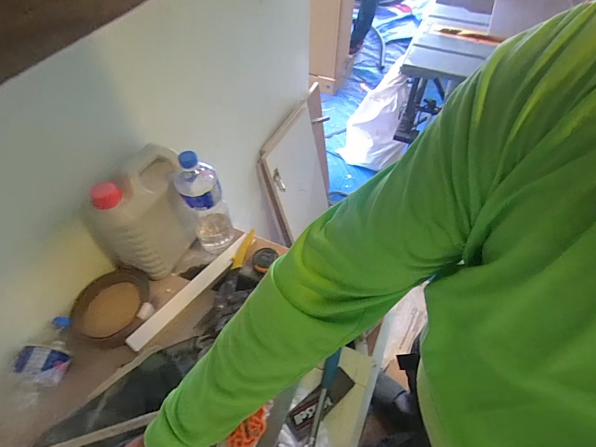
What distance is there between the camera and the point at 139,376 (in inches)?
19.80

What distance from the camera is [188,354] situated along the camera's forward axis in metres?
0.60

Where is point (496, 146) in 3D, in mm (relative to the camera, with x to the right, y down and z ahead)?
(122, -47, 204)

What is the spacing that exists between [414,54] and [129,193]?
3.821ft

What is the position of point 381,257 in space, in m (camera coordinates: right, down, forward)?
(0.070, 0.029, 0.279)

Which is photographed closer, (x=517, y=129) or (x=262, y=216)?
(x=517, y=129)

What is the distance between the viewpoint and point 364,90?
2.55 meters

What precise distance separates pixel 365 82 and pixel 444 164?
2.61m

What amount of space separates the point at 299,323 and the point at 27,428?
49.3 centimetres

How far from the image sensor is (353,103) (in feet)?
8.18

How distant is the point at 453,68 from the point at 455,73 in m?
0.02

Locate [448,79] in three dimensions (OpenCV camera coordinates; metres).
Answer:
(0.591, -0.566, 1.307)

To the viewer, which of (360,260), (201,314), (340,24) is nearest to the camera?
(360,260)

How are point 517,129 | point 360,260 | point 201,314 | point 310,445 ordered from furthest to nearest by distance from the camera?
point 201,314 > point 310,445 > point 360,260 > point 517,129

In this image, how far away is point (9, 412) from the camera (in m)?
0.51

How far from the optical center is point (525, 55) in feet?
0.66

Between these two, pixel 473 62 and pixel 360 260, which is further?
pixel 473 62

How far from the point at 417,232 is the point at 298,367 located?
0.606 feet

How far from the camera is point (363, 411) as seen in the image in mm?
579

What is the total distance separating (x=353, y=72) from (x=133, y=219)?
7.952 feet

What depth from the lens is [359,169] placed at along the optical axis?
6.788ft

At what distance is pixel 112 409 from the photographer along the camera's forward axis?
0.48 metres

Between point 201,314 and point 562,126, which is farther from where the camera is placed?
point 201,314
